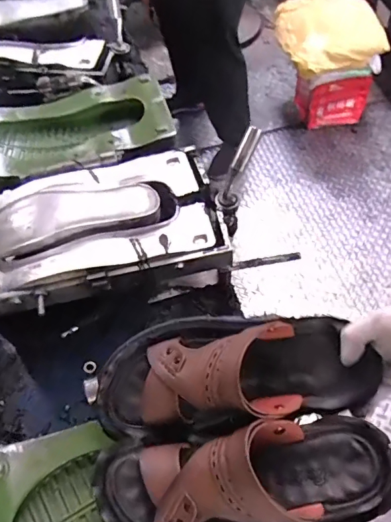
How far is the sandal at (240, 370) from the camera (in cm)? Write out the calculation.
Opposite edges: (97, 381), (383, 374)
Actual span ≈ 29.6 cm
Span in the image = √((383 - 97)² + (381 - 374)²) = 286 px
Focal length ≈ 440 px
Depth = focal length · actual span / span in the image = 440 · 29.6 / 286 = 45.5 cm
